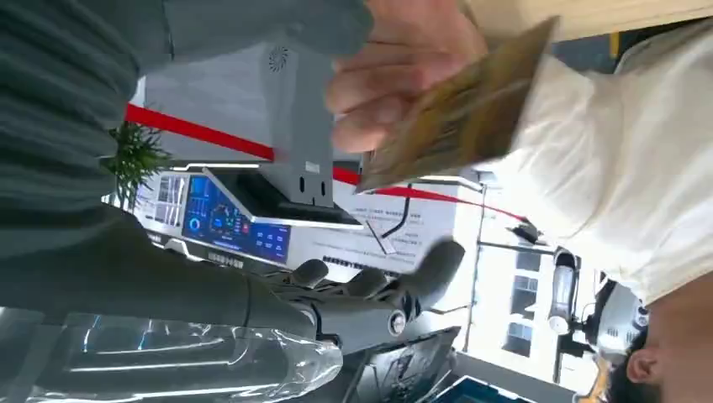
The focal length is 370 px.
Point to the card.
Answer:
[462, 113]

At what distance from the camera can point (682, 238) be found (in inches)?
18.30

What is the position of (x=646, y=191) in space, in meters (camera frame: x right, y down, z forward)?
(0.378, -0.016, 0.469)

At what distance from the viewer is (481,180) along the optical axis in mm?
6146

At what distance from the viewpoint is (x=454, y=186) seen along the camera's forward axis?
569.2cm

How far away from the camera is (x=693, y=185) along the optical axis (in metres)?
0.449

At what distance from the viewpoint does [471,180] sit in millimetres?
5915

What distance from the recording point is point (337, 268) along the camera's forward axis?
21.617 ft

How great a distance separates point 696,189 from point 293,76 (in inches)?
40.11

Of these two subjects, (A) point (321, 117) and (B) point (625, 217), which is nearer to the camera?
(B) point (625, 217)

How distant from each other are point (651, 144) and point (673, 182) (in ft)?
0.178

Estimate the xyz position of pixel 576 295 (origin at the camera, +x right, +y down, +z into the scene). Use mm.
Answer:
(981, 409, 1617)

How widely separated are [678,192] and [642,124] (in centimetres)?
9.7

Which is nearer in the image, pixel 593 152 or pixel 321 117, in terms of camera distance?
pixel 593 152

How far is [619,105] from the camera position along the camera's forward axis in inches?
19.09

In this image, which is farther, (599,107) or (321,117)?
(321,117)

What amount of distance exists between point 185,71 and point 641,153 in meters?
3.277

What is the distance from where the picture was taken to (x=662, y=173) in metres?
0.461
